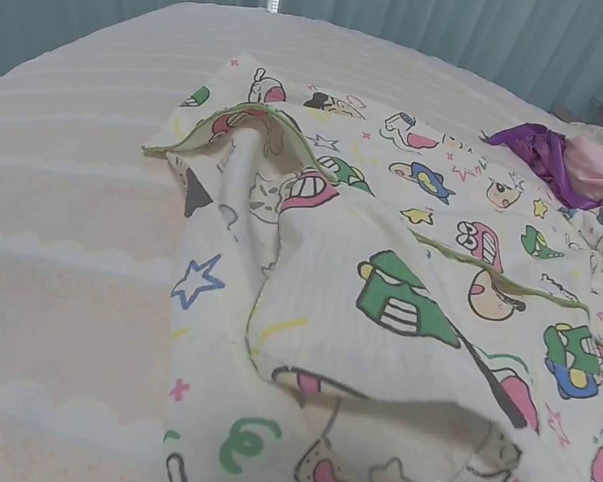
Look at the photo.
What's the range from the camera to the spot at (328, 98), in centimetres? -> about 31.0 cm
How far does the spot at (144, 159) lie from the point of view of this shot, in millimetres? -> about 213 mm
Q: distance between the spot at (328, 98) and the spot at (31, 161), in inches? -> about 10.0 in
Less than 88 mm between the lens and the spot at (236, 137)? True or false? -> false
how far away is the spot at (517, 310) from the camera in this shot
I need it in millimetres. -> about 167 mm
